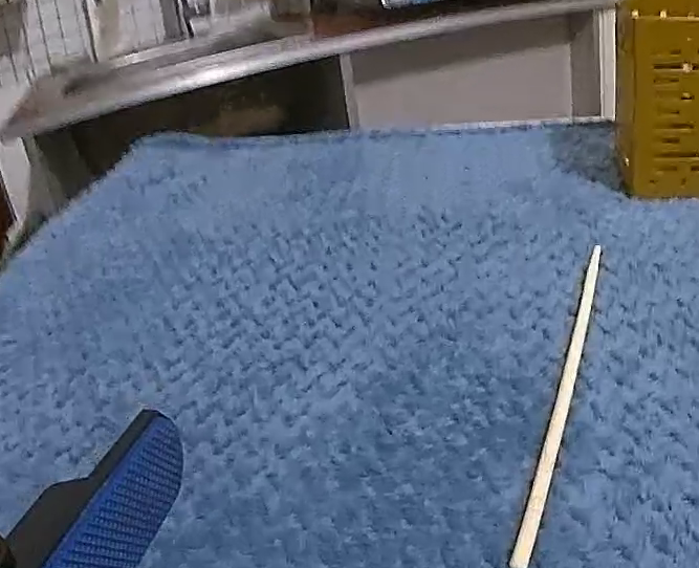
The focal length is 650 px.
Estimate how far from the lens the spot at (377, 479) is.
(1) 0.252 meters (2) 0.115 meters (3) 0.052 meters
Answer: (1)
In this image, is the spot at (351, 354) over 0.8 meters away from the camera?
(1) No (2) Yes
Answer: (1)
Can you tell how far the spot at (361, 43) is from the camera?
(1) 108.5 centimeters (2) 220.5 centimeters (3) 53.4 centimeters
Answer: (1)
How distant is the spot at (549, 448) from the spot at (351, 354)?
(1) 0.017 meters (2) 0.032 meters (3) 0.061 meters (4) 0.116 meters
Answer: (4)
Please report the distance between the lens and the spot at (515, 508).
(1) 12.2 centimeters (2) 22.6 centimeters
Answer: (2)
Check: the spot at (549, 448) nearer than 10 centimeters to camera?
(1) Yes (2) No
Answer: (2)
